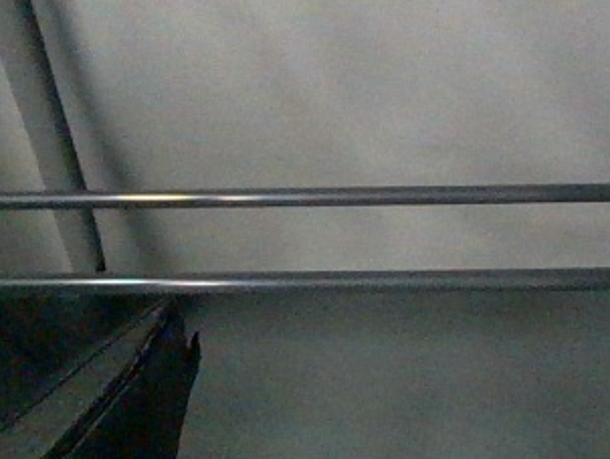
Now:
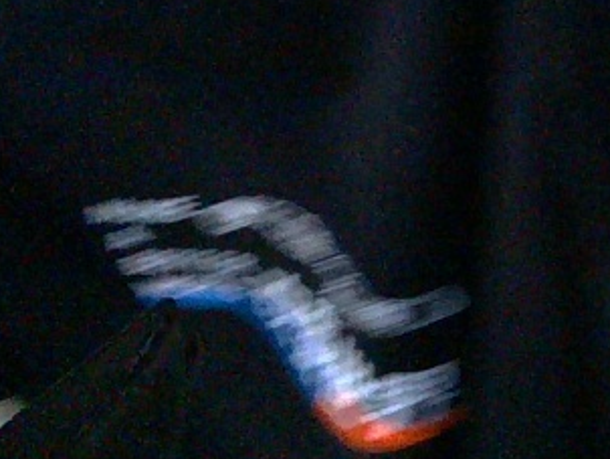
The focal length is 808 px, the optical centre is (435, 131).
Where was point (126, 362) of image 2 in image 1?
on the gripper
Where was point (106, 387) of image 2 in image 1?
on the gripper
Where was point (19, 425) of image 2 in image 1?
on the gripper
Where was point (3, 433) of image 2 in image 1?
on the gripper
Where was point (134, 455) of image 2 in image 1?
on the gripper
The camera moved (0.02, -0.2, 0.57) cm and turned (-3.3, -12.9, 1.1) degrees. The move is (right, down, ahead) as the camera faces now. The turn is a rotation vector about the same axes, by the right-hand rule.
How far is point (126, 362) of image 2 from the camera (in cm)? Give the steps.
In image 1: it moves with the camera, so can't triangulate
Estimated depth ≈ 8.4 cm
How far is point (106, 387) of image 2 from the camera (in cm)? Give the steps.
In image 1: it moves with the camera, so can't triangulate
Estimated depth ≈ 8.1 cm
